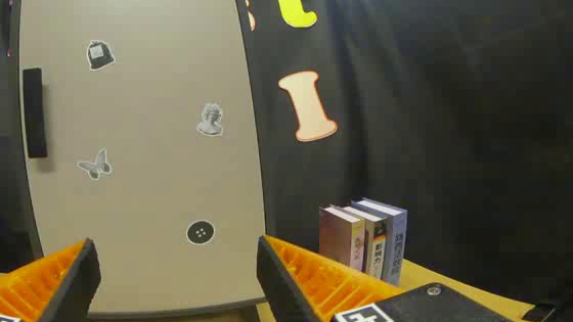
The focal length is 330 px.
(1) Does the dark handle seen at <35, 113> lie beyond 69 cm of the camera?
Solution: nope
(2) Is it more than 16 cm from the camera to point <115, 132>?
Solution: yep
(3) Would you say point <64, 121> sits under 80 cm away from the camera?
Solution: yep
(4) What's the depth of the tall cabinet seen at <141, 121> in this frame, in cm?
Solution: 40.3 cm
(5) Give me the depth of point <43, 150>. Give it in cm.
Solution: 35.1 cm
